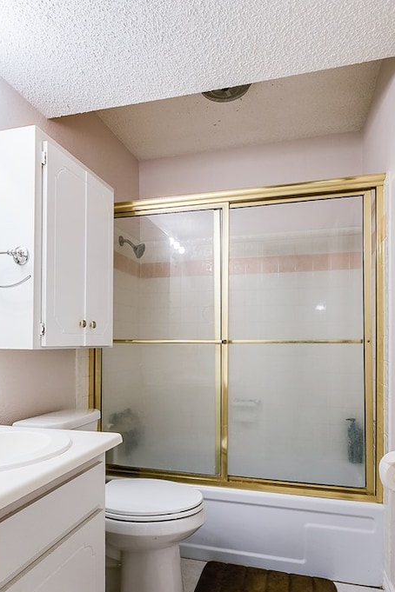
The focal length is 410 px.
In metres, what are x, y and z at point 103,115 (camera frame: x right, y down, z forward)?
(-0.56, -1.05, 2.51)

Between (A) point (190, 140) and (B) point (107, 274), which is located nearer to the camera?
(B) point (107, 274)

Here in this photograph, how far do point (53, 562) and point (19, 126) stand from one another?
5.51 ft

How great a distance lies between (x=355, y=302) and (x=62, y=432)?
59.9 inches

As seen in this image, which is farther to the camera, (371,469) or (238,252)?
(238,252)

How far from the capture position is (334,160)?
2734 millimetres

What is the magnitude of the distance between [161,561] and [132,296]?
138 cm

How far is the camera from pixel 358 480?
1958mm

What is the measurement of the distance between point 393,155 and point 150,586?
2072mm

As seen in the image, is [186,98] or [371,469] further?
[186,98]

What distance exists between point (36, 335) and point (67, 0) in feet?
3.63

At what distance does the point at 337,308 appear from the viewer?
2122 mm

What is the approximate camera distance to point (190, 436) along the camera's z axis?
88.0 inches

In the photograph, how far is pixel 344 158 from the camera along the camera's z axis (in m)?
2.72

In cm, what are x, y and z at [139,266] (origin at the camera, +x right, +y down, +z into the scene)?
(-34, -17, 242)

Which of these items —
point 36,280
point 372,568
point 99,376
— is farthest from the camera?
point 99,376

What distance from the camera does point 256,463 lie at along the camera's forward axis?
2.11 m

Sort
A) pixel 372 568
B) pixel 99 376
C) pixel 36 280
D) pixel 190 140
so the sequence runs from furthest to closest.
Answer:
pixel 190 140
pixel 99 376
pixel 372 568
pixel 36 280

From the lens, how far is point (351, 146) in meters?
2.71

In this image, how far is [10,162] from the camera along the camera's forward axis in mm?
1590

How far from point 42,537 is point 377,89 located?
96.0 inches

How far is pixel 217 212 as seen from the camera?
232 cm

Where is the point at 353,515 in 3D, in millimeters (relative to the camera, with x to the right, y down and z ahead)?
(739, 1043, 1873)
